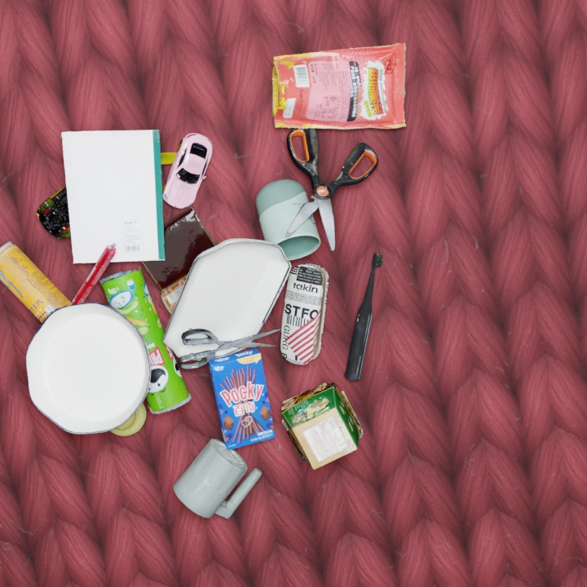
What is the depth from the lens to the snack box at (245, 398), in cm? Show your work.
Opposite edges: (234, 353), (251, 444)
Physical size across the line of sight ~ 15.3 cm
Size in pixels = sqrt((251 - 234)**2 + (444 - 353)**2) = 93 px
Focal length ~ 750 px
Depth = focal length * physical size / size in pixels = 750 * 15.3 / 93 = 123.4 cm
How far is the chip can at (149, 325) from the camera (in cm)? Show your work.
Opposite edges: (118, 271), (172, 410)
Physical size across the line of sight ~ 24.2 cm
Size in pixels = sqrt((172 - 118)**2 + (410 - 271)**2) = 149 px
Depth = focal length * physical size / size in pixels = 750 * 24.2 / 149 = 121.8 cm
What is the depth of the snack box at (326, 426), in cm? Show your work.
Opposite edges: (305, 391), (339, 458)
Physical size across the line of sight ~ 12.2 cm
Size in pixels = sqrt((339 - 305)**2 + (458 - 391)**2) = 75 px
Depth = focal length * physical size / size in pixels = 750 * 12.2 / 75 = 122.0 cm
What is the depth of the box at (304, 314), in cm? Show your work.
Opposite edges: (309, 263), (298, 364)
Physical size across the line of sight ~ 16.7 cm
Size in pixels = sqrt((309 - 298)**2 + (364 - 263)**2) = 102 px
Depth = focal length * physical size / size in pixels = 750 * 16.7 / 102 = 122.8 cm
